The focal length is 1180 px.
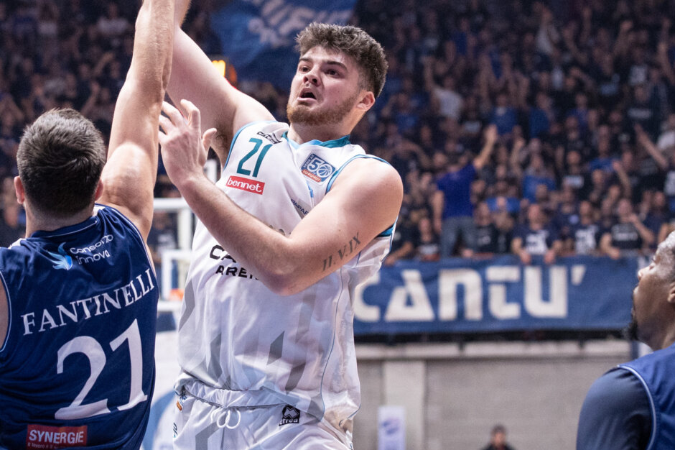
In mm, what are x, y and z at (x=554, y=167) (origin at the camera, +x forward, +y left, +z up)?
(17666, -3169, 854)

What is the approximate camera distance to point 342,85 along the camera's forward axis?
4368 millimetres

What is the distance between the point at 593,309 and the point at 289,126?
11262 millimetres

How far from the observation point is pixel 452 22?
20.5 m

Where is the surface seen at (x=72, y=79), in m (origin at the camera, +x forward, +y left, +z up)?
(18.82, 4.30, 2.36)

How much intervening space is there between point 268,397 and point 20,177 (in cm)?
117

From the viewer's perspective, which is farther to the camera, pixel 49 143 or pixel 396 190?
pixel 396 190

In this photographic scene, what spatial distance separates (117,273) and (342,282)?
1063 mm

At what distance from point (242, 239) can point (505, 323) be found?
1193cm

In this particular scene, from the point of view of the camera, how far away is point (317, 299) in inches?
163

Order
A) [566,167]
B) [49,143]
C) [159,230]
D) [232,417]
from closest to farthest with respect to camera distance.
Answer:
1. [49,143]
2. [232,417]
3. [159,230]
4. [566,167]

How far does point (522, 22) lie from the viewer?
20.4 metres

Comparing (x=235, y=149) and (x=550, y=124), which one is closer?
(x=235, y=149)

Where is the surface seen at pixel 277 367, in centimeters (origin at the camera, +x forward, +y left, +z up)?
(406, 21, -49)

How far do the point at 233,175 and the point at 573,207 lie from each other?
12.7 metres

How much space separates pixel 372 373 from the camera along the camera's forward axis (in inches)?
617

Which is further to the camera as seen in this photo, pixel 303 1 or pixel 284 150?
pixel 303 1

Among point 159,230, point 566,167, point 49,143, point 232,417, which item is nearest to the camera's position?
point 49,143

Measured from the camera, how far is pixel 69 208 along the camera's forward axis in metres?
3.41

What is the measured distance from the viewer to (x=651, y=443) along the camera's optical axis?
2727 mm

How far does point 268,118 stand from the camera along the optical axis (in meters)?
4.52

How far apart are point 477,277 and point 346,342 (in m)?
11.0

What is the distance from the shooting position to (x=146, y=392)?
139 inches
